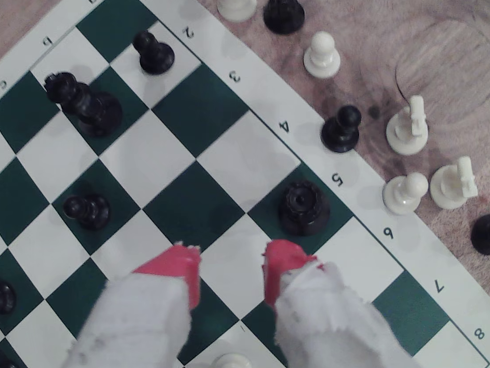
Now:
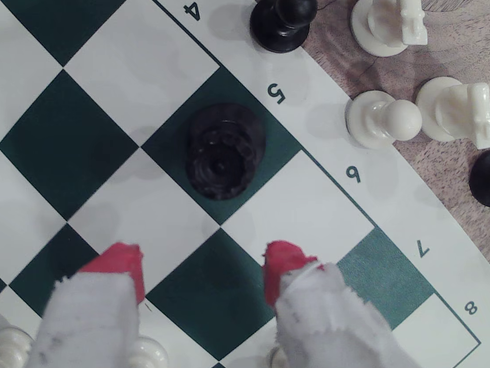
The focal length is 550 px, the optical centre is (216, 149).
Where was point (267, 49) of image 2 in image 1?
[332, 151]
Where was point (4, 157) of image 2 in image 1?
[146, 217]
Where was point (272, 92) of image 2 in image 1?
[335, 179]
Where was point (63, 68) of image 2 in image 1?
[195, 159]
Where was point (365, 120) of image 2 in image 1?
[394, 193]
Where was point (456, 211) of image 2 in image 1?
[462, 259]
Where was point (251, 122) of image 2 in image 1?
[320, 195]
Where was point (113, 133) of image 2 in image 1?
[228, 203]
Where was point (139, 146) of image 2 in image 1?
[246, 213]
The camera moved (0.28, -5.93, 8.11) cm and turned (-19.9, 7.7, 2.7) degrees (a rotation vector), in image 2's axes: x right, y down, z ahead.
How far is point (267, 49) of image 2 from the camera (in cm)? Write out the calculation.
In image 1: (332, 151)
Lens distortion: small
Corrected for the turn = (332, 151) rotated by (19.9, -7.7, -2.7) degrees = (256, -50)
Disparity in y = -50 - 49 = -99 px
Pixels from centre = -50 - 149 = -199 px
Depth = (focal length · move down - pixels from centre · move ahead) / disparity = (550 · (-5.93) - (-199) · 8.11) / (-99) = (-3261.5 - (-1613.89)) / (-99) = -1647.61 / (-99) = 16.6 cm
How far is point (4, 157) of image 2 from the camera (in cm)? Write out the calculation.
In image 1: (146, 217)
Lens distortion: too large to triangulate
Estimated depth ≈ 18.0 cm
